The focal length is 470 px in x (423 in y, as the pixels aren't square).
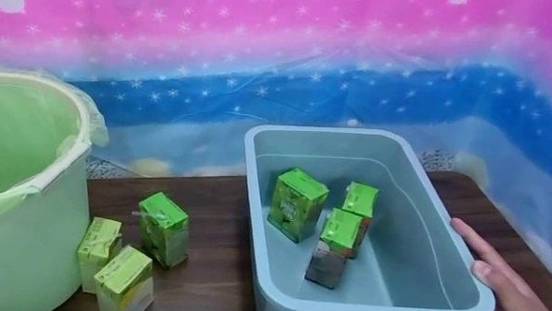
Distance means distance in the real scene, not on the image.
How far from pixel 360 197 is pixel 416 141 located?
0.26 meters

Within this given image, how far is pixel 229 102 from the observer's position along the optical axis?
0.77m

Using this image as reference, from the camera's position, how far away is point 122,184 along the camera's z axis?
798 mm

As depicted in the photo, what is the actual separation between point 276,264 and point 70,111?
40.7cm

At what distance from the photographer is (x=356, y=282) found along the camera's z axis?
2.400 ft

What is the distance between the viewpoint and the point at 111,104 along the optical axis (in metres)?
0.71

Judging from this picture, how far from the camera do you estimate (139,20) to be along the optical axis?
0.63 m

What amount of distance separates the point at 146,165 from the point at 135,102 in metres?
0.15

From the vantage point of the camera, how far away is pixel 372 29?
757 millimetres

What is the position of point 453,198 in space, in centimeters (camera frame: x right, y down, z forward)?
(30.8, 8.5, 95.8)

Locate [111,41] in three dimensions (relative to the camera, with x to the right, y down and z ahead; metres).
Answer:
(-0.231, -0.181, 0.631)

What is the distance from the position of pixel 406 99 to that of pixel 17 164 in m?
0.63

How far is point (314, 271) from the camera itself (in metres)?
0.69

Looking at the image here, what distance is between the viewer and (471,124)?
3.074 feet

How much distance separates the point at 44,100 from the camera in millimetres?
542

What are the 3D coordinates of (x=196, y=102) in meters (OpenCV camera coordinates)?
(-0.127, -0.094, 0.751)
